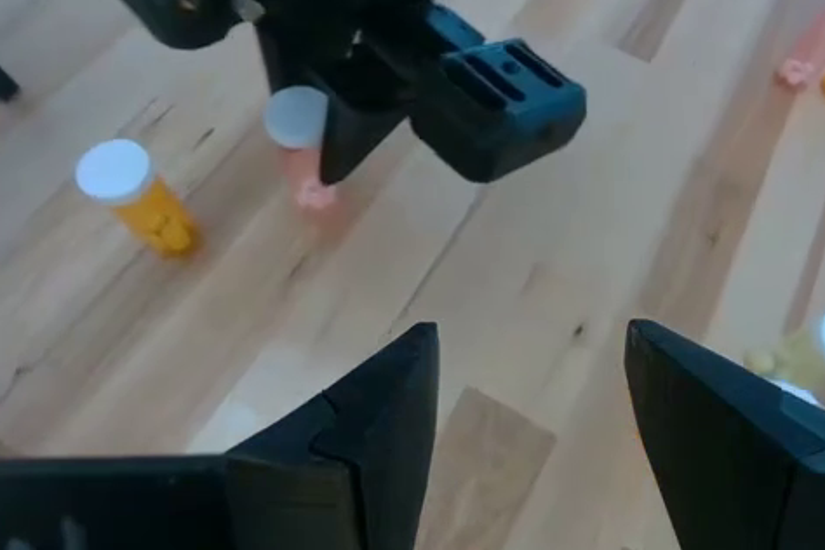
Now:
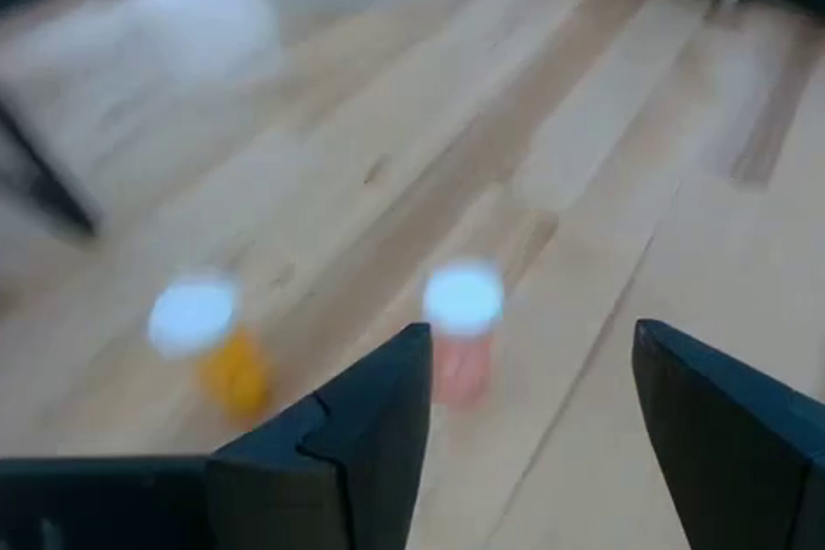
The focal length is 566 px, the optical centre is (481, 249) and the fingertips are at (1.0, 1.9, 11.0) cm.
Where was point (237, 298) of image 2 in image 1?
[160, 158]
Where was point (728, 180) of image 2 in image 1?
[617, 52]
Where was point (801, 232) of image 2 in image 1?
[673, 101]
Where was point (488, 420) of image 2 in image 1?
[372, 246]
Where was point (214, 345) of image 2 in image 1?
[136, 199]
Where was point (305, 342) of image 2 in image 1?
[225, 196]
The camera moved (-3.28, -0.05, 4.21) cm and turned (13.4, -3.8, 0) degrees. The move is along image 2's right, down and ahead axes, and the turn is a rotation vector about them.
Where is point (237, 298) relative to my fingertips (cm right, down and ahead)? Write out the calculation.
Same point in image 1: (160, 158)
Lens distortion: small, but the point shifts too little to triangulate reliably
Estimated depth ≈ 25.6 cm
Right of the camera = (x - centre x) · depth / focal length = (237 - 481) · 25.6 / 566 = -11.0 cm
Down from the camera = (y - centre y) · depth / focal length = (298 - 249) · 25.6 / 566 = 2.2 cm
From the fingertips = (right, down, depth) - fingertips = (-11.0, 2.2, 25.6) - (1.0, 1.9, 11.0) = (-12.0, 0.3, 14.6) cm
Between the fingers? no
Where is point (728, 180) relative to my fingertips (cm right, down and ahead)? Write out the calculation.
Same point in image 1: (617, 52)
Lens distortion: small
Without the rotation = (617, 52) rotated by (-13.4, 3.8, 0) degrees = (649, 189)
Shift in x = 649 - 728 = -79 px
Pixels from centre = 649 - 481 = 168 px
Depth = (focal length · move right - pixels from centre · move ahead) / shift = (566 · (-3.28) - 168 · 4.21) / (-79) = (-1856.48 - 707.28) / (-79) = -2563.76 / (-79) = 32.5 cm
Right of the camera = (x - centre x) · depth / focal length = (728 - 481) · 32.5 / 566 = 14.2 cm
Down from the camera = (y - centre y) · depth / focal length = (180 - 249) · 32.5 / 566 = -4.0 cm
From the fingertips = (right, down, depth) - fingertips = (14.2, -4.0, 32.5) - (1.0, 1.9, 11.0) = (13.2, -5.9, 21.5) cm
Between the fingers? no
